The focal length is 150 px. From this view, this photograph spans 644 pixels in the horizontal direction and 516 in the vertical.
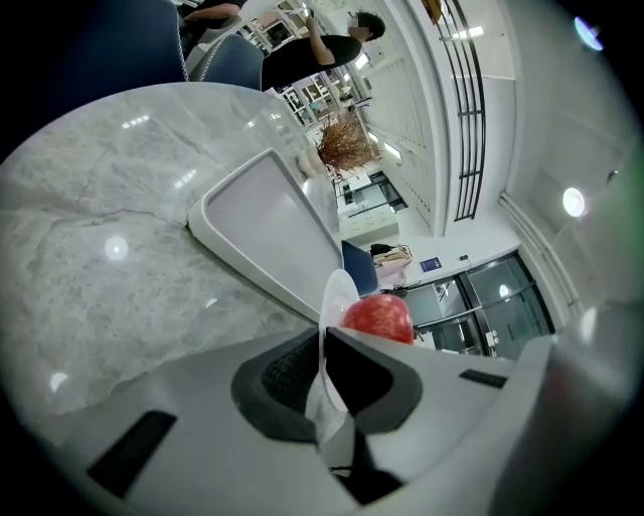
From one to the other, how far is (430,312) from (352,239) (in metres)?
2.614

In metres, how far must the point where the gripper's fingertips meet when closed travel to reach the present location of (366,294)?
0.757

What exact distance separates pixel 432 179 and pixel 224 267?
3550 mm

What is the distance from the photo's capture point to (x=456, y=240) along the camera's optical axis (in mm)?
2952

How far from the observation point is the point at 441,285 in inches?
115.84

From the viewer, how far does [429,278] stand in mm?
2919

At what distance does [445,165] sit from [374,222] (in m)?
2.181

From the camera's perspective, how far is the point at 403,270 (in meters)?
3.144

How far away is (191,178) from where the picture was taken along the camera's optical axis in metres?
0.140

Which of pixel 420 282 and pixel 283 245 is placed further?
pixel 420 282

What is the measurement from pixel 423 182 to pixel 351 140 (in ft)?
12.457

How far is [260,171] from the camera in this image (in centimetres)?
24.9

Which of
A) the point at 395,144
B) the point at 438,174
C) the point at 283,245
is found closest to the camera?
the point at 283,245

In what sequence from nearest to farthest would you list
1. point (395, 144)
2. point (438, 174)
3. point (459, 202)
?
point (438, 174) < point (459, 202) < point (395, 144)

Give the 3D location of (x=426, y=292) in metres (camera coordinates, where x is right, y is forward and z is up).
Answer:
(2.404, 3.022, -0.851)

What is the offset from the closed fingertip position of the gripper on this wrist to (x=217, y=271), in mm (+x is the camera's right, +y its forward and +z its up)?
(-123, 41, 35)

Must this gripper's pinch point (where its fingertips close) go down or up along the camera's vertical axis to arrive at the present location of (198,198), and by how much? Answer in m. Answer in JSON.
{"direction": "up", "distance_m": 0.122}

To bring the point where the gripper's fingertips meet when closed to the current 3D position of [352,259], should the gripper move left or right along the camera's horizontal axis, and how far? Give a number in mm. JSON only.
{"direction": "right", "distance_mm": 195}

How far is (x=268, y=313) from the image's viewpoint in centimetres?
19.9

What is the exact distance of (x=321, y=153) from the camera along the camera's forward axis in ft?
1.485

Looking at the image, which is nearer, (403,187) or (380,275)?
(380,275)

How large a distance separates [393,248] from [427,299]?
4.581 ft

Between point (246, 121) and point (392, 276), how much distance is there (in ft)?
11.576

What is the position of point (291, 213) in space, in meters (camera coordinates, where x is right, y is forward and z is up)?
(-0.064, 0.319, 0.092)

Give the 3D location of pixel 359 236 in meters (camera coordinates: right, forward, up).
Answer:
(1.050, 4.010, 0.519)

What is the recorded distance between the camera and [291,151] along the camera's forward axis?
0.466 m

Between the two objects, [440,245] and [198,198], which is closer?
[198,198]
